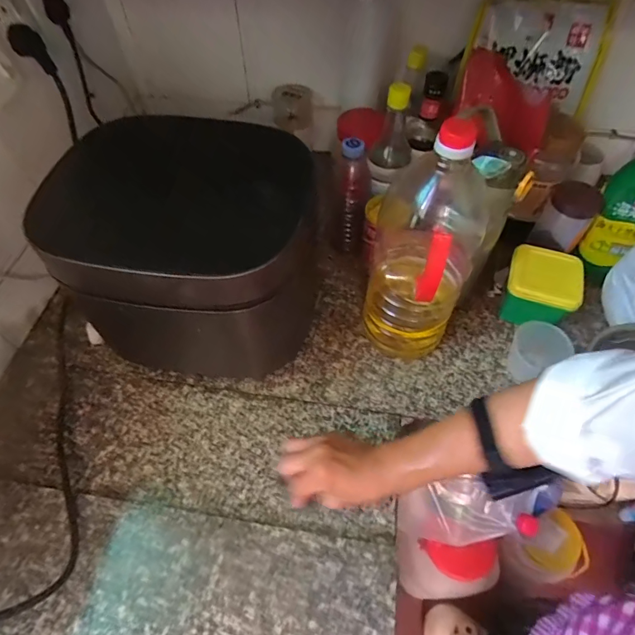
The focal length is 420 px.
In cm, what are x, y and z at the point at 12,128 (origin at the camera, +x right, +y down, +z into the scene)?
(-41.1, -25.5, 56.8)

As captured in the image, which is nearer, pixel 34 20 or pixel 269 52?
pixel 34 20

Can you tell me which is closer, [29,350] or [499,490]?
[499,490]

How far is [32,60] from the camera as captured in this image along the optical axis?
1.767 ft

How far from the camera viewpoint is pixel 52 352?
0.607 meters

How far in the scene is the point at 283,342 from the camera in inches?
23.86

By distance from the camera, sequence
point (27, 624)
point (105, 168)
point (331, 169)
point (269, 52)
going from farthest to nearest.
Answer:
point (331, 169) > point (269, 52) > point (105, 168) > point (27, 624)

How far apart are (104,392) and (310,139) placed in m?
0.563

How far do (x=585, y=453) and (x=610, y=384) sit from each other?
2.44 inches

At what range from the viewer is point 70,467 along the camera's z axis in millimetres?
519

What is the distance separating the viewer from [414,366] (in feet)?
1.970

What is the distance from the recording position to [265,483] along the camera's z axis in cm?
51.3

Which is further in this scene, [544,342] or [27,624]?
[544,342]

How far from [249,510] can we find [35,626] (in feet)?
0.759

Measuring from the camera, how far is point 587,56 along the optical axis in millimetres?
610

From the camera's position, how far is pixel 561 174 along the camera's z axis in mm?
610

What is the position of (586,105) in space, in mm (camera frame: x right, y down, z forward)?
(439, -347, 687)

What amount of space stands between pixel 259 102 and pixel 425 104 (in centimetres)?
34.6

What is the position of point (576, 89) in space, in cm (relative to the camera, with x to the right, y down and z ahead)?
(40.5, -35.6, 65.8)

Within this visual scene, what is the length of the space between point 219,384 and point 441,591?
71.1cm

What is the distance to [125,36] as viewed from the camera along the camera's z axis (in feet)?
2.336

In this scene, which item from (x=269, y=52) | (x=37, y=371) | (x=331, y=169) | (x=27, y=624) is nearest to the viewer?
(x=27, y=624)

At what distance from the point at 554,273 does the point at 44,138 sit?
2.417 ft
